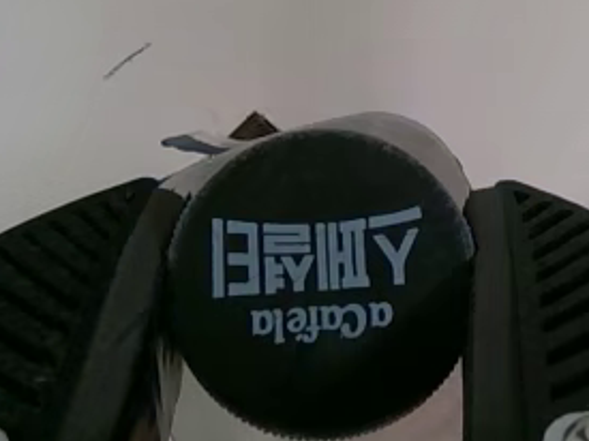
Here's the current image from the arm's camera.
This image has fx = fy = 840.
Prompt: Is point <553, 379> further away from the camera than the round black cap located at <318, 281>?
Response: no

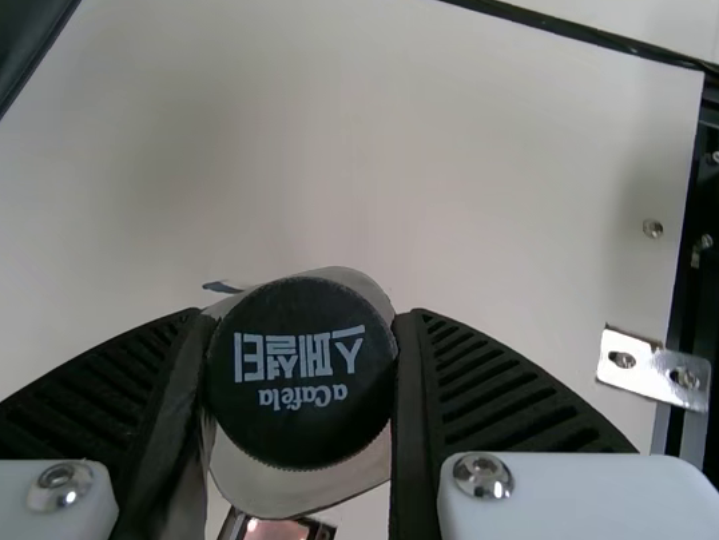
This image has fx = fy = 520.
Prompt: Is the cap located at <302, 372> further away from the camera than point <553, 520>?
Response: yes

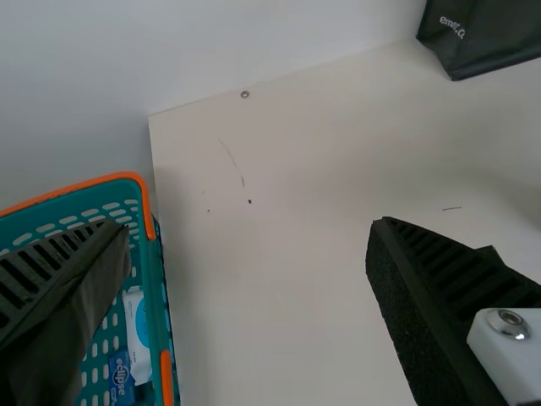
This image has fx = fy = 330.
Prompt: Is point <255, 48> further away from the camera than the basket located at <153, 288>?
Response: yes

